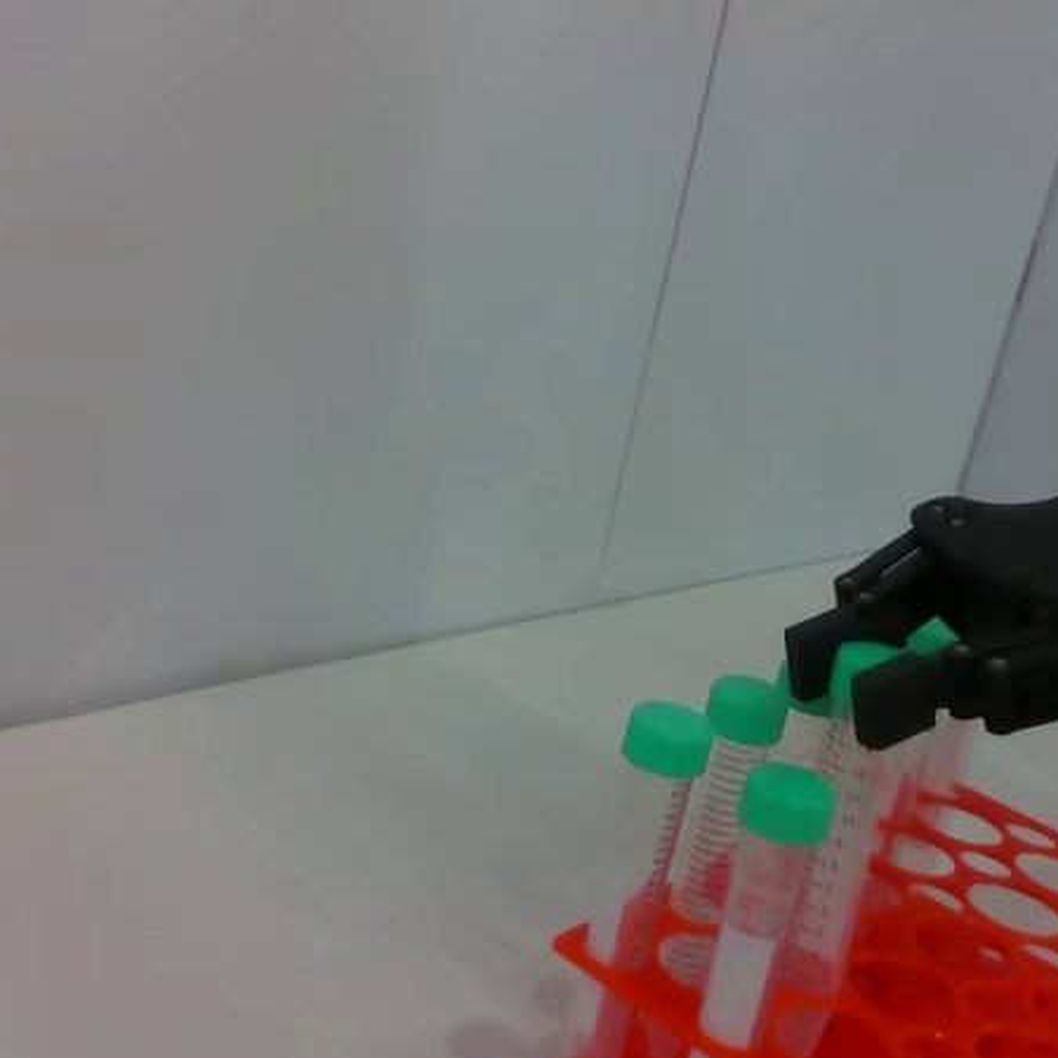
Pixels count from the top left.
[request] Which way, left or right, should you tell someone standing behind the camera and facing the same way to turn so the cap seen at x=788, y=807 is straight ahead?
[reply] Right.
[request] Compared with the left side of the image, does the right side show less or more of the cap seen at x=788, y=807?
[reply] More.
